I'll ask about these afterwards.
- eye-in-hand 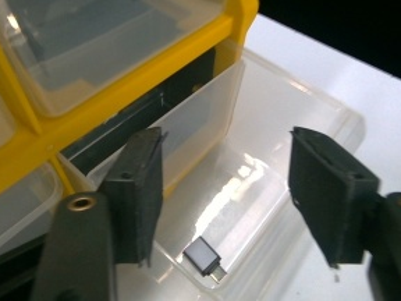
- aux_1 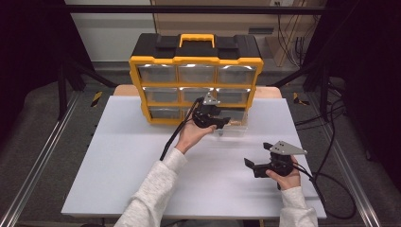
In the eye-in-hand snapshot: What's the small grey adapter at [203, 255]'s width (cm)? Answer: about 1.3 cm
